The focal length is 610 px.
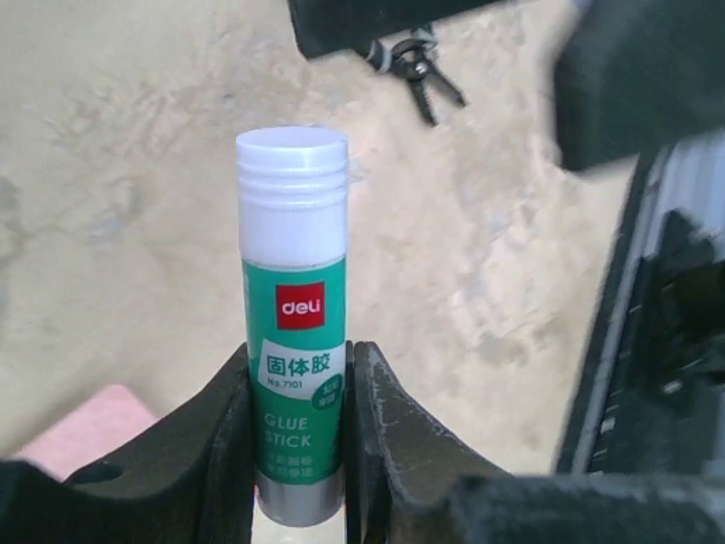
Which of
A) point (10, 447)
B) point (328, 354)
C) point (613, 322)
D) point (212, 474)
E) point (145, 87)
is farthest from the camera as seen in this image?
point (613, 322)

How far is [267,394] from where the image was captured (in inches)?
4.60

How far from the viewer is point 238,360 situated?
0.13m

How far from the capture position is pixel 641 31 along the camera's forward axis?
0.05 m

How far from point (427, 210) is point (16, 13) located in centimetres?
30.4

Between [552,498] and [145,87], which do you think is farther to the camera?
[145,87]

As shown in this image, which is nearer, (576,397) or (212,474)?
(212,474)

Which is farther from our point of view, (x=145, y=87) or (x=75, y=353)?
(x=145, y=87)

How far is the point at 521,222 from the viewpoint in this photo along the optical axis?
1.682 ft

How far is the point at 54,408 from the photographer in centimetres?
31.1

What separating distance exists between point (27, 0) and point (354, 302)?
0.919ft

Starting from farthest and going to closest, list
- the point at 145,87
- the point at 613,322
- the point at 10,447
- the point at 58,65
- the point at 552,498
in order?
the point at 613,322 > the point at 145,87 > the point at 58,65 > the point at 10,447 > the point at 552,498

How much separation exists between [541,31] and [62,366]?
0.53 meters

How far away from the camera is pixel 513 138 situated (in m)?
0.54

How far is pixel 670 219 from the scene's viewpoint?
60.3 cm

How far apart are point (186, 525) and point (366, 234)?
373 millimetres

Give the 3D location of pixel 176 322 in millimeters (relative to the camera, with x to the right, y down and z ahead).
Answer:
(-109, 30, 352)

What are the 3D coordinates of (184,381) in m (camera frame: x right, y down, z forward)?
(-0.102, 0.063, 0.346)

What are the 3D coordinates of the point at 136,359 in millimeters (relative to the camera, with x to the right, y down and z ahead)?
(-127, 49, 337)

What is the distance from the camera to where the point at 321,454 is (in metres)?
0.12

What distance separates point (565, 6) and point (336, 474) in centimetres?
63.6

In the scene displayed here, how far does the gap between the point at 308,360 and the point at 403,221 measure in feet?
1.14

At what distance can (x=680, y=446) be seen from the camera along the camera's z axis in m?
0.52
